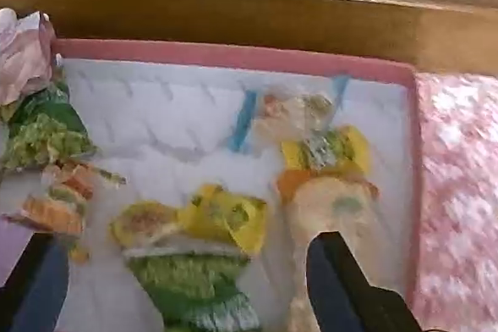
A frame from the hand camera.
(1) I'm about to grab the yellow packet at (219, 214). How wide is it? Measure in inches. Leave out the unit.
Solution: 1.0
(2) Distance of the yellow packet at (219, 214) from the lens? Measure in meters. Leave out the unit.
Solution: 0.249
